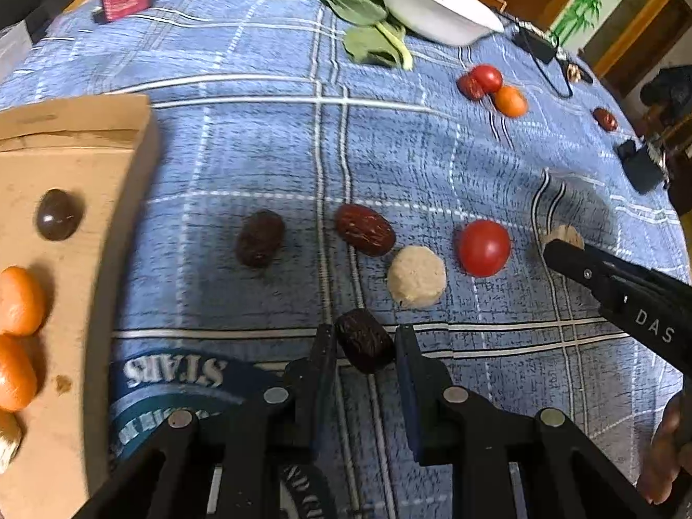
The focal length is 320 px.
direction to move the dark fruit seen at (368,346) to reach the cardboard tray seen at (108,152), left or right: left
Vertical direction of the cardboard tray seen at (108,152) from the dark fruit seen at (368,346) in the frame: up
